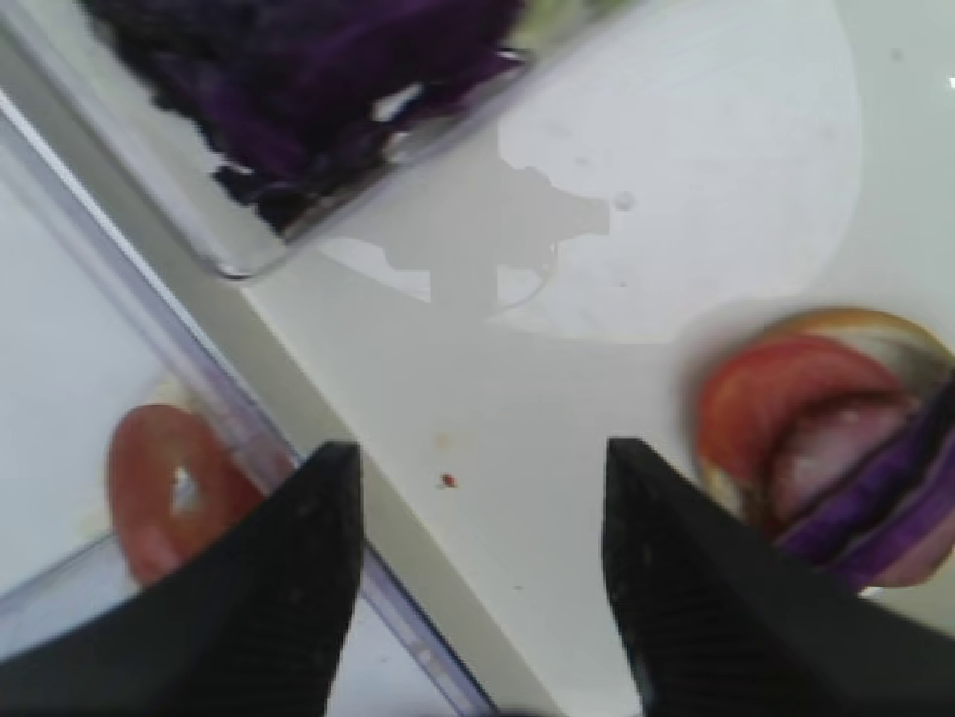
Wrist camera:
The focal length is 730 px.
Operator question: how far should I jog the arm left/right and up/down to center on the cabbage at (284,81) in millimeters? Roughly is fine. Tell me briefly. Shift it 48 mm to the left and 60 mm up.
How far off is the cabbage at (284,81) from whoever took this picture in millimeters? Roughly is fine. Tell me briefly. The depth is 179 mm.
Measure the sideways offset of the glossy red tomato slice at (181,492) from the jaws. Use millimeters. Roughly is fine. Tell me briefly. Something like 84 mm to the left.
Check the distance from my fingertips to the pink meat slice at (830,439). Use millimeters. Roughly is fine. Tell me briefly. 138 mm, roughly.
Could you estimate how far the glossy red tomato slice at (181,492) is from the camera in millimeters? Roughly is fine. Tell me briefly. About 207 mm.
